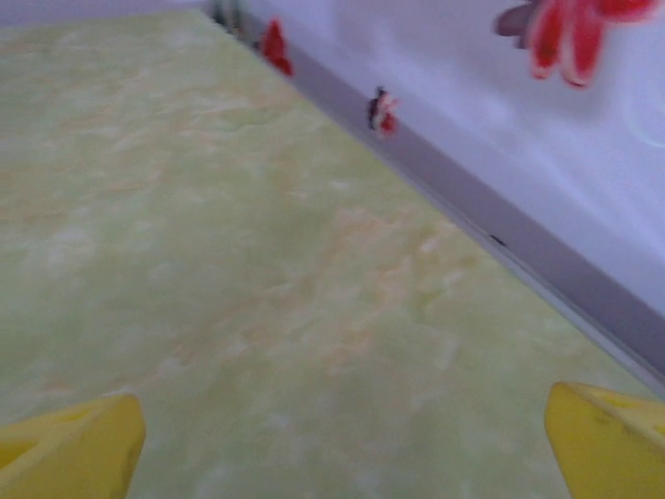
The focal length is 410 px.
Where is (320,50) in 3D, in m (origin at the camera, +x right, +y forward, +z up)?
(-0.015, 0.401, 0.199)

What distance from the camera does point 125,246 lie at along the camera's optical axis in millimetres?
211

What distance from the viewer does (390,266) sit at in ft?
0.757

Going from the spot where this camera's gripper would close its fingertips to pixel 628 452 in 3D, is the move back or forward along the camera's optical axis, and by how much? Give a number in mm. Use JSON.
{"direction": "back", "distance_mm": 24}

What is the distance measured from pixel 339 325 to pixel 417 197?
0.118 metres

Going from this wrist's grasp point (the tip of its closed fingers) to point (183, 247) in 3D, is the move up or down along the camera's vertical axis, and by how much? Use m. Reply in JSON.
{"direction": "up", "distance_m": 0.038}

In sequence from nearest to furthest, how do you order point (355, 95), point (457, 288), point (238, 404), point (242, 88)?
point (238, 404)
point (457, 288)
point (242, 88)
point (355, 95)

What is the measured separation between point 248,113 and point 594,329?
273mm

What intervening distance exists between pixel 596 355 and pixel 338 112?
31.7 cm

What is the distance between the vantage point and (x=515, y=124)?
0.916 feet

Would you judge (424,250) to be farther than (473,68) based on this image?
No

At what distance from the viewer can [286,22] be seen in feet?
1.397

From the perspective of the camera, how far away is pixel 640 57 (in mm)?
213

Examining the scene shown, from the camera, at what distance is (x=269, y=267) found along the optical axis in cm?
21.7

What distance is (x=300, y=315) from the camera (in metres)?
0.201

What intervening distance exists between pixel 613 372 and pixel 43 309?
0.279 m

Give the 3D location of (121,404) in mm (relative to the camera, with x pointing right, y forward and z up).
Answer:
(-46, 87, -33)

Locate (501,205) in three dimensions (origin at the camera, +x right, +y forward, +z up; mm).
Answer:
(128, 312, 35)

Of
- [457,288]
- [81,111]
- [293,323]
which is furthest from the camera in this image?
[81,111]

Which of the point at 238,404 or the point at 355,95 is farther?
the point at 355,95

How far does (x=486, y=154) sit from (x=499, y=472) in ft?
0.727

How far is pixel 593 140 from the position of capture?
246 mm

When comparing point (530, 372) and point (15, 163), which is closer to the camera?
point (530, 372)

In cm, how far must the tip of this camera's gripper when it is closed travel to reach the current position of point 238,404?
9.0

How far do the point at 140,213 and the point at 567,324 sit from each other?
24.7cm

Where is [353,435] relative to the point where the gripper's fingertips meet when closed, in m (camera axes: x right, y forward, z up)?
(0.006, 0.074, -0.040)

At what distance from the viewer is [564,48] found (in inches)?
9.39
